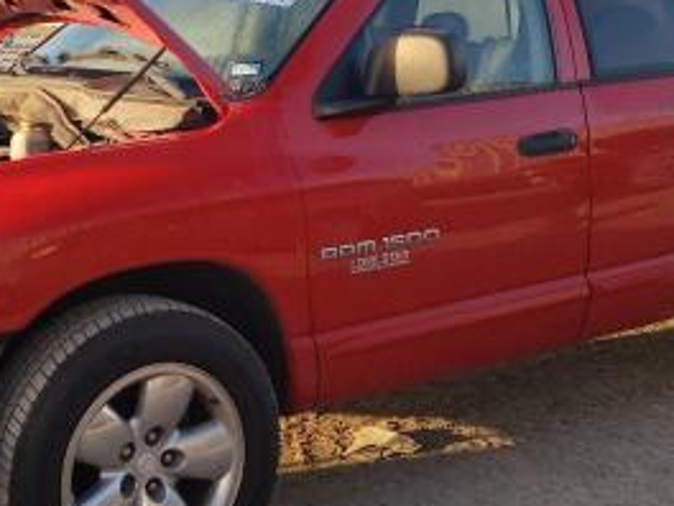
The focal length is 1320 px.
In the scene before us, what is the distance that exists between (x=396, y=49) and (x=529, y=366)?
2.36 metres

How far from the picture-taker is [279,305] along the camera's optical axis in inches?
144

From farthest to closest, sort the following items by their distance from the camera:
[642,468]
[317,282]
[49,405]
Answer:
[642,468], [317,282], [49,405]

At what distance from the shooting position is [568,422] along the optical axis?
5003 millimetres

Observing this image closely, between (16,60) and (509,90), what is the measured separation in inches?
70.3

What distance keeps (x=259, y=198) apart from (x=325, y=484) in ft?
4.06

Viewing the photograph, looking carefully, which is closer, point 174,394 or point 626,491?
point 174,394

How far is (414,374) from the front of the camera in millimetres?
4042

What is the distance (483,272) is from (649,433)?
1.21m

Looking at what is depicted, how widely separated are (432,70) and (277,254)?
2.24 ft

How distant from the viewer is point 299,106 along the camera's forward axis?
3687 mm

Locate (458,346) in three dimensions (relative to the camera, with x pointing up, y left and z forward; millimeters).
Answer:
(-282, -368, 4092)

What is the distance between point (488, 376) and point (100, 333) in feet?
8.68

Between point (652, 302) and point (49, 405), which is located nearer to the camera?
point (49, 405)

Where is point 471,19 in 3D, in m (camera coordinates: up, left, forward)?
(0.75, -0.43, 4.25)

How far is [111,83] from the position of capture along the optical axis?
3.97 metres

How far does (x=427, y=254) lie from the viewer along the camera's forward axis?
393 centimetres

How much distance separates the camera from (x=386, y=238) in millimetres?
3823

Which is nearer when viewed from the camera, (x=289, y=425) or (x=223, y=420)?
(x=223, y=420)

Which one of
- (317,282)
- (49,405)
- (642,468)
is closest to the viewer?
(49,405)

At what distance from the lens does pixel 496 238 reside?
4.09 m

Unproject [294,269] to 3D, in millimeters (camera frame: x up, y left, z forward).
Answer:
(-45, 118, 3646)

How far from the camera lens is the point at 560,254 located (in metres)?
4.30
